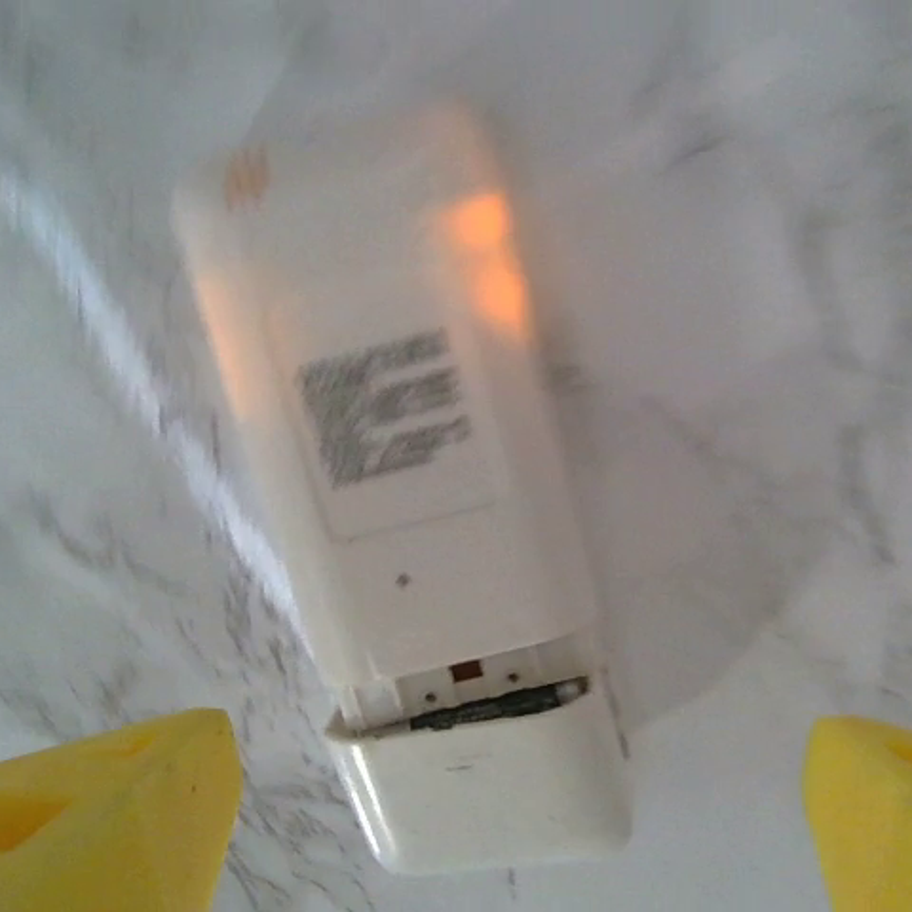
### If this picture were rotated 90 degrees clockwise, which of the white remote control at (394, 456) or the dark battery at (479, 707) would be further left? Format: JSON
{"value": "the dark battery"}

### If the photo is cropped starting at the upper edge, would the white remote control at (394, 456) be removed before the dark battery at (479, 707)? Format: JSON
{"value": "yes"}

